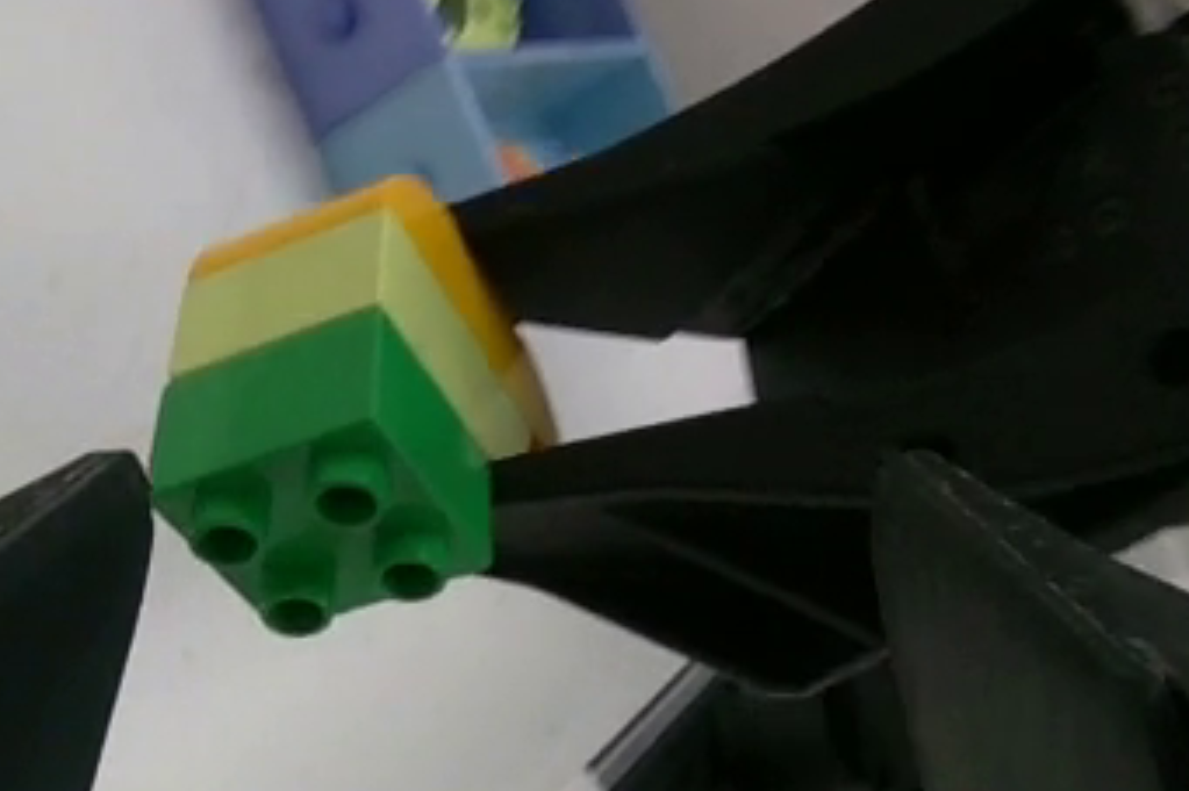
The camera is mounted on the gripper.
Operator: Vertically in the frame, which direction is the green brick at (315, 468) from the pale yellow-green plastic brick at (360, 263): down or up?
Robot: Down.
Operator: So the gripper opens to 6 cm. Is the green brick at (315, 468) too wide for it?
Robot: No.
